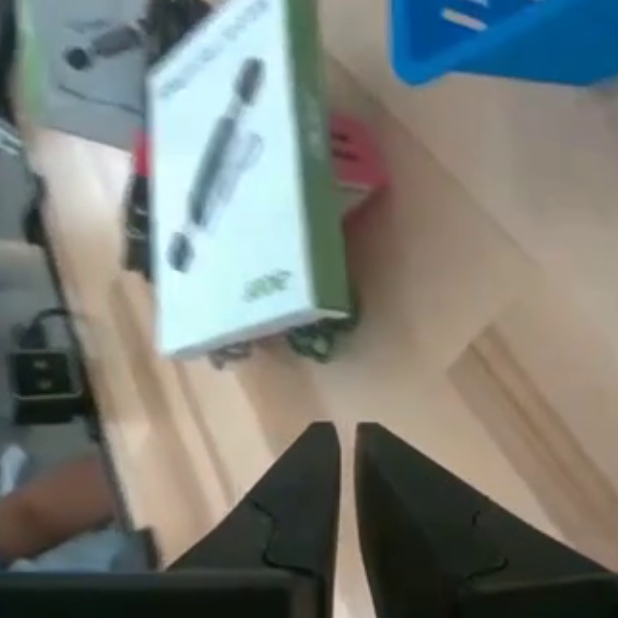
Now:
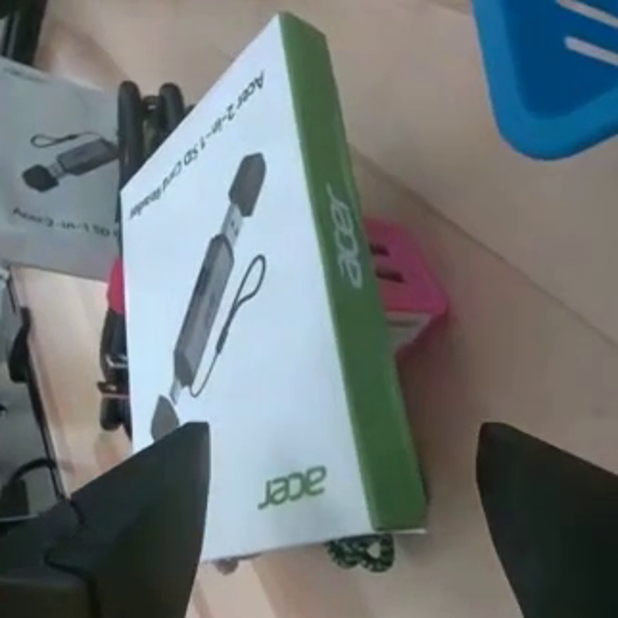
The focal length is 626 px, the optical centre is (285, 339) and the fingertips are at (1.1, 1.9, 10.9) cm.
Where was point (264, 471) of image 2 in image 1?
[247, 275]
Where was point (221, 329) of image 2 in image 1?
[224, 184]
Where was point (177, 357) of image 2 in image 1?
[190, 204]
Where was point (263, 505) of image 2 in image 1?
[247, 298]
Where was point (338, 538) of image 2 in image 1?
[294, 325]
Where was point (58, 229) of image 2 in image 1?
[93, 104]
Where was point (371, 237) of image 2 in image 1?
[334, 126]
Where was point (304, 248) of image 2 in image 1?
[283, 130]
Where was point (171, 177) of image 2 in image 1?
[192, 69]
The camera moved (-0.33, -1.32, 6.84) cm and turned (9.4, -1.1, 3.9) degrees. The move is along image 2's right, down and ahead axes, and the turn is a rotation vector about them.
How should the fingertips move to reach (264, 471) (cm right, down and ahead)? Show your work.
Same point in image 1: (247, 275)
Lens distortion: small
With the camera's turn undone = (247, 275) rotated by (-9.4, 1.1, -3.9) degrees = (258, 380)
Shift in y = 380 - 471 = -91 px
Pixels from centre = 380 - 339 = 41 px
Depth = (focal length * move down - pixels from centre * move ahead) / shift = (626 * (-1.32) - 41 * 6.84) / (-91) = (-826.32 - 280.44) / (-91) = -1106.76 / (-91) = 12.2 cm
Right of the camera = (x - centre x) * depth / focal length = (264 - 285) * 12.2 / 626 = -0.4 cm
Down from the camera = (y - centre y) * depth / focal length = (471 - 339) * 12.2 / 626 = 2.6 cm
Offset = (right, down, depth) - fingertips = (-0.4, 2.6, 12.2) - (1.1, 1.9, 10.9) = (-1.5, 0.7, 1.3) cm
Between the fingers? maybe
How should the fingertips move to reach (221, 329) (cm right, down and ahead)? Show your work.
Same point in image 1: (224, 184)
Lens distortion: small
With the camera's turn undone = (224, 184) rotated by (-9.4, 1.1, -3.9) degrees = (231, 294)
Shift in y = 294 - 329 = -35 px
Pixels from centre = 294 - 339 = -45 px
Depth = (focal length * move down - pixels from centre * move ahead) / shift = (626 * (-1.32) - (-45) * 6.84) / (-35) = (-826.32 - (-307.8)) / (-35) = -518.52 / (-35) = 14.8 cm
Right of the camera = (x - centre x) * depth / focal length = (221 - 285) * 14.8 / 626 = -1.5 cm
Down from the camera = (y - centre y) * depth / focal length = (329 - 339) * 14.8 / 626 = -0.2 cm
Offset = (right, down, depth) - fingertips = (-1.5, -0.2, 14.8) - (1.1, 1.9, 10.9) = (-2.6, -2.1, 3.9) cm
Between the fingers? no
